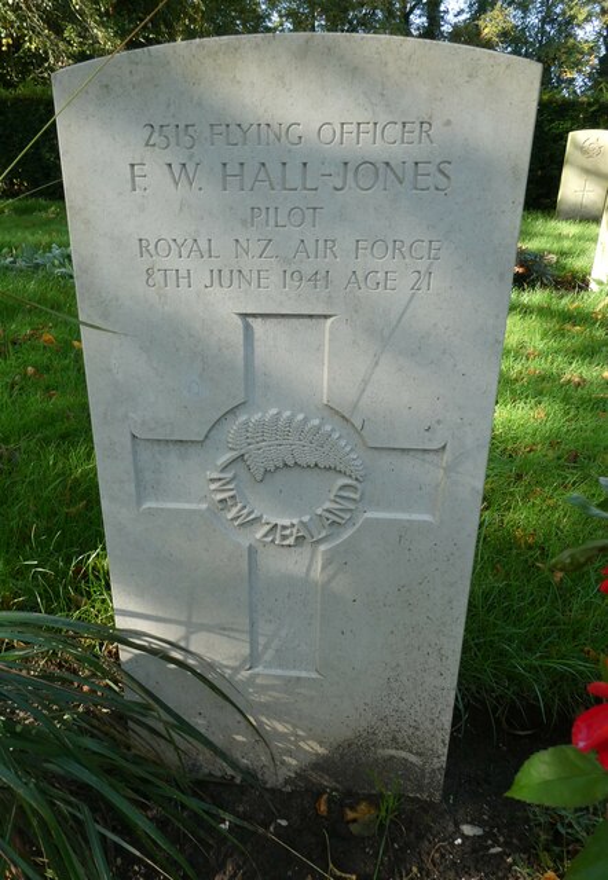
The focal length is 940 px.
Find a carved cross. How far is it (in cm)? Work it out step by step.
Location: (286, 481)
Edges: (278, 316), (297, 674)
Size in pixels = √((297 − 278)² + (674 − 316)²) = 359 px
True size ≈ 35.8 cm
Distance from the camera = focal length × true size / size in pixels = 940 × 35.8 / 359 = 93.7 cm
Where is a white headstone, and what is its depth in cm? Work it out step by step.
Location: (297, 370)
Edges: (286, 35), (319, 783)
Size in pixels = √((319 − 286)² + (783 − 35)²) = 749 px
True size ≈ 70.2 cm
Distance from the camera = focal length × true size / size in pixels = 940 × 70.2 / 749 = 88.1 cm
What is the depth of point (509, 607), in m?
1.184
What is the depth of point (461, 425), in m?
0.893
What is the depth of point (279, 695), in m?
1.032
